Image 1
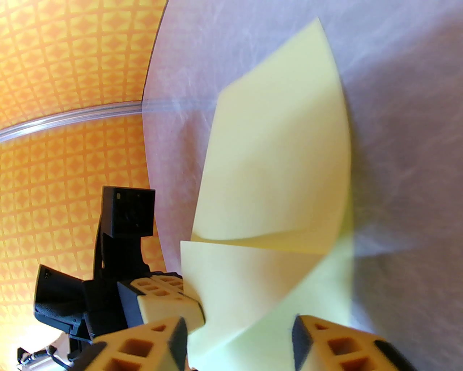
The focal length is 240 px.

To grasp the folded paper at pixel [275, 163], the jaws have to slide right.
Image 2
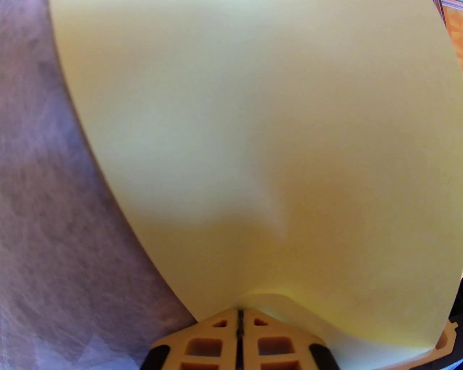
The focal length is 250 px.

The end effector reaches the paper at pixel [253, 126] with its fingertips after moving 0.9 cm to the right, 7.2 cm up and 0.9 cm back.
